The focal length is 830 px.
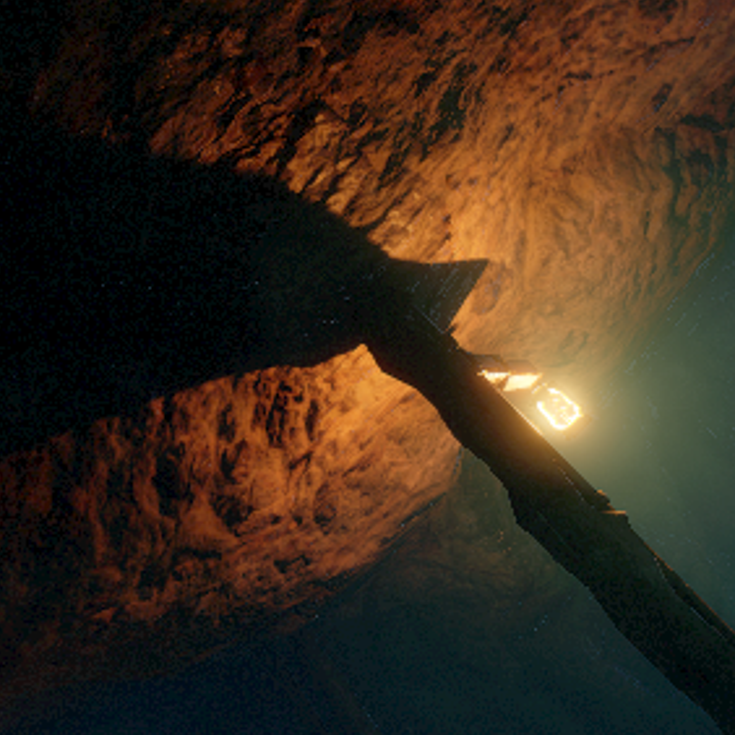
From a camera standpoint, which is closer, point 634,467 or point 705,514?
point 634,467

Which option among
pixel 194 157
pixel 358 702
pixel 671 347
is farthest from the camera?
pixel 671 347

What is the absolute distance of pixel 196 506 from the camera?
588 centimetres

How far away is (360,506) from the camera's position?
321 inches

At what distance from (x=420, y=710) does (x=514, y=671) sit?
128cm

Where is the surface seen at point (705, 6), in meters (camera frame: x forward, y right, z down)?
(6.56, 2.38, -2.66)

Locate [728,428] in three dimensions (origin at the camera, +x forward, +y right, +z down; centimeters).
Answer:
(1513, 572, 95)

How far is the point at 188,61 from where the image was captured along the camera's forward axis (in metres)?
3.22

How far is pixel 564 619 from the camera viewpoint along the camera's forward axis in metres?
11.4

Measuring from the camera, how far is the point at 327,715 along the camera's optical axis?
428 inches

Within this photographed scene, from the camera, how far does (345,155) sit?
4474 mm

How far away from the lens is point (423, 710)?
1110cm

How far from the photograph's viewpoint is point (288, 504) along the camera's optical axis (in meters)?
6.99

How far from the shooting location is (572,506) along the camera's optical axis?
4.76m

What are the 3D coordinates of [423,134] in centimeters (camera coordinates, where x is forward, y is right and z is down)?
(482, 28, -134)

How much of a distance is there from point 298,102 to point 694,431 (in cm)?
1210

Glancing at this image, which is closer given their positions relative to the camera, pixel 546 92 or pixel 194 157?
pixel 194 157

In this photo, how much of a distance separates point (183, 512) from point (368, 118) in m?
2.99

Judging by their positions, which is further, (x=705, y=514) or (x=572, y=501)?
(x=705, y=514)

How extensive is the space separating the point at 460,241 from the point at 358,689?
6.65 meters

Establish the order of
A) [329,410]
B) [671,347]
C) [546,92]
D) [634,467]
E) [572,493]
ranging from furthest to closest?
1. [671,347]
2. [634,467]
3. [329,410]
4. [546,92]
5. [572,493]

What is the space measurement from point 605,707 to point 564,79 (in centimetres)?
807

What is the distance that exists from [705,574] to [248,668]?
642cm
